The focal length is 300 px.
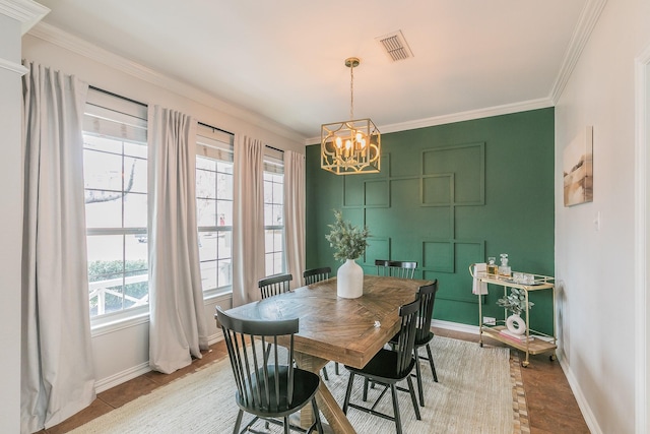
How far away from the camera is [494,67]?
9.02 feet

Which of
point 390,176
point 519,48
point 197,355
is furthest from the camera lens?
point 390,176

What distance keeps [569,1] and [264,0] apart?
6.37ft

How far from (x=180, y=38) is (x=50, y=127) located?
1.15 m

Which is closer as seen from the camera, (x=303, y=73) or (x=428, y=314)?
(x=428, y=314)

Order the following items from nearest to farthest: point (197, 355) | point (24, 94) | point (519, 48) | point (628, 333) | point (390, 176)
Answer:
point (628, 333) → point (24, 94) → point (519, 48) → point (197, 355) → point (390, 176)

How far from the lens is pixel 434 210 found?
4.10 metres

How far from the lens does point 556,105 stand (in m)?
3.33

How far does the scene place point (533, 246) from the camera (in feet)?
11.6

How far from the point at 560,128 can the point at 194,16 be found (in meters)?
3.61

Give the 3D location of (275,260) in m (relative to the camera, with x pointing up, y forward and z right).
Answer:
(-0.67, 4.57, -0.75)

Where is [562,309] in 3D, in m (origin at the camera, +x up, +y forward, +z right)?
(-0.94, 3.05, 2.41)

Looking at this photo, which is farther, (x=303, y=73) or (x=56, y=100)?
(x=303, y=73)

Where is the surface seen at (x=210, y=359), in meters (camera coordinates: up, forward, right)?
(-1.46, 3.07, -1.17)

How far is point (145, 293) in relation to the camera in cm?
291

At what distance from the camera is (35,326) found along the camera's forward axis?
80.7 inches

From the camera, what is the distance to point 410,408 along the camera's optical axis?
7.36 ft

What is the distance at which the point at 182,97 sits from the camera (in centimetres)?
314

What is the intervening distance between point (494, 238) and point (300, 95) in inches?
115

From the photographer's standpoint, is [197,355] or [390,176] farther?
[390,176]

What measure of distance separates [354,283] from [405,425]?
1.02 m

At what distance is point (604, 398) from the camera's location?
1.85 m

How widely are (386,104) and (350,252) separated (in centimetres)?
209
